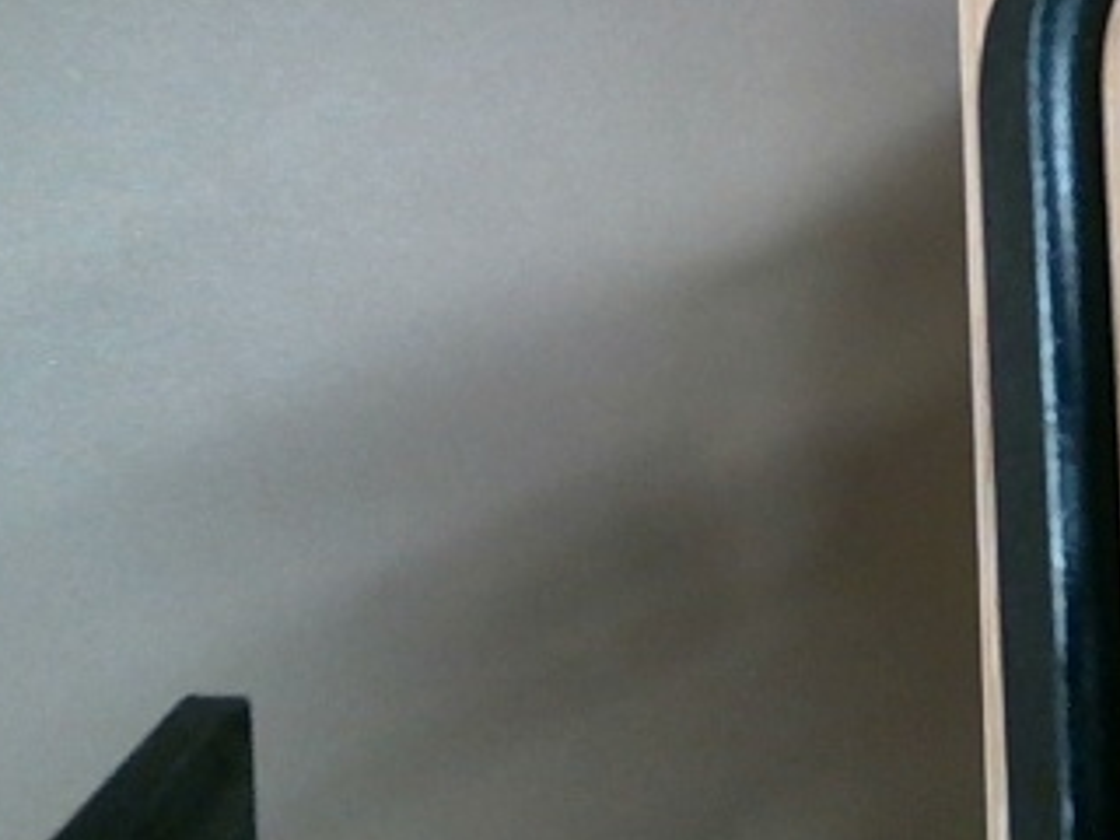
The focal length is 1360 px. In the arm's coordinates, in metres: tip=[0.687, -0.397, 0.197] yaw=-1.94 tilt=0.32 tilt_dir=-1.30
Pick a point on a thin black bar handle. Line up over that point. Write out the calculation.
Thin black bar handle: pixel (1055, 414)
Spot straight below the gripper: (497, 437)
Gap right in the image ≈ 0.022 m
Gap up in the image ≈ 0.035 m
Image right, in the arm's axes = (cos(yaw), sin(yaw)) = (cos(-1.94), sin(-1.94)) = (-0.361, -0.933)
Image up, in the arm's axes = (-sin(yaw), cos(yaw)) = (0.933, -0.361)
Move = gap right × image right + gap up × image up = 0.022 × (-0.361, -0.933) + 0.035 × (0.933, -0.361) = (0.025, -0.033) m
Target = tip + move = (0.687, -0.397) + (0.025, -0.033) = (0.712, -0.430) m
Distance to move = √(0.025² + (-0.033)²) = 0.041 m
Already lined up (within 0.02 m)? 0.041 ≥ 0.02, so no
